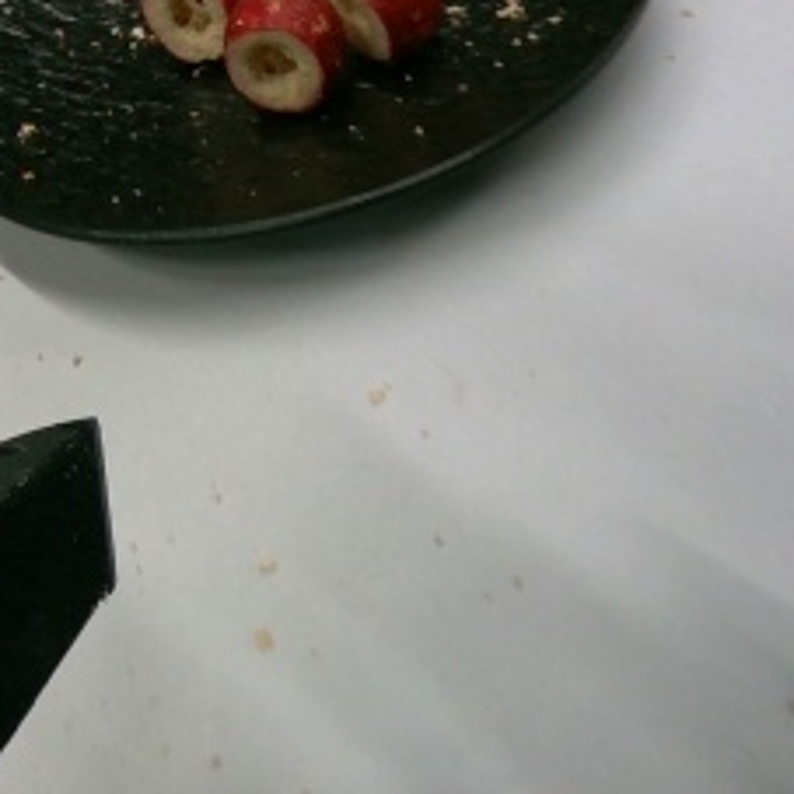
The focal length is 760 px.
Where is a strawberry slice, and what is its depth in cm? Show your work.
Position in the image: (386, 15)
Edge pixels: (337, 8), (438, 8)
Span in pixels = 438 - 337 = 101 px
Physical span ≈ 2.5 cm
Depth = focal length × physical span / span in pixels = 760 × 2.5 / 101 = 18.8 cm
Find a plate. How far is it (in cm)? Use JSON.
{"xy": [103, 138], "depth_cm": 20.1}
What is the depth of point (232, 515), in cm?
14.5
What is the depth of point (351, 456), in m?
0.148
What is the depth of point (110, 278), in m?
0.189
